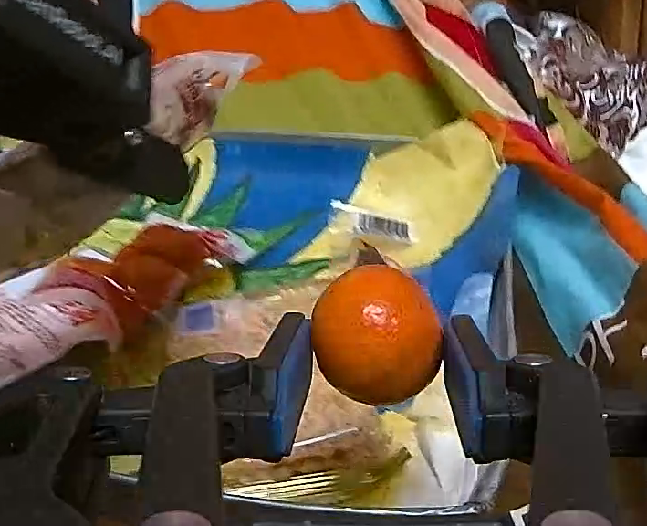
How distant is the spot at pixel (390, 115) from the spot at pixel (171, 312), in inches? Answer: Close to 8.5 in.
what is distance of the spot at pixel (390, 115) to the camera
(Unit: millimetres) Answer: About 433 mm from the camera.
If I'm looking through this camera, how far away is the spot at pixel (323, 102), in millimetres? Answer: 442 mm from the camera.
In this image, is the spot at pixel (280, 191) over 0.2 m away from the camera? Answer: Yes.
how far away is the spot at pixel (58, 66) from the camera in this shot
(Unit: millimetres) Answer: The camera is 114 mm from the spot at pixel (58, 66).
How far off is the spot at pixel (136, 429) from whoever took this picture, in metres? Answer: It's 0.092 m away.
